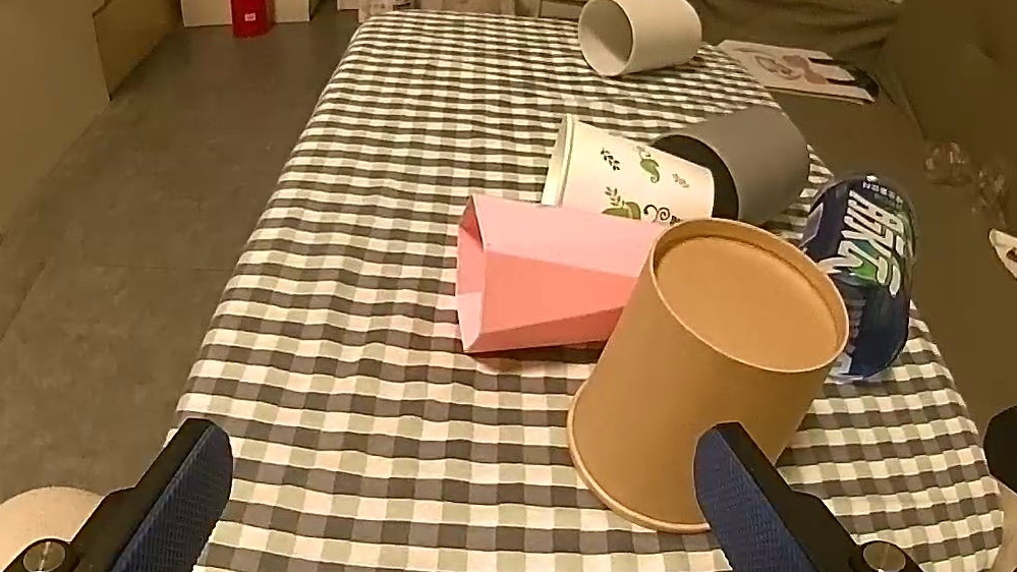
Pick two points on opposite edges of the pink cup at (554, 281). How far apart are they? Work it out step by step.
Actual size ≈ 5.9 cm
Edges: (545, 348), (565, 207)
Apparent size = sqrt((565 - 545)^2 + (348 - 207)^2) = 142 px
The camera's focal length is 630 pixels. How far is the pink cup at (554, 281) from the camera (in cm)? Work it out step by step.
Distance from the camera = focal length * actual size / apparent size = 630 * 5.9 / 142 = 26.2 cm
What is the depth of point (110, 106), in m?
1.49
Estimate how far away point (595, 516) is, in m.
0.21
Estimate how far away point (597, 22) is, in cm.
52.9
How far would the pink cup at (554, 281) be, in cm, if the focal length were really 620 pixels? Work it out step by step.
Distance from the camera = focal length * actual size / apparent size = 620 * 5.9 / 142 = 25.8 cm
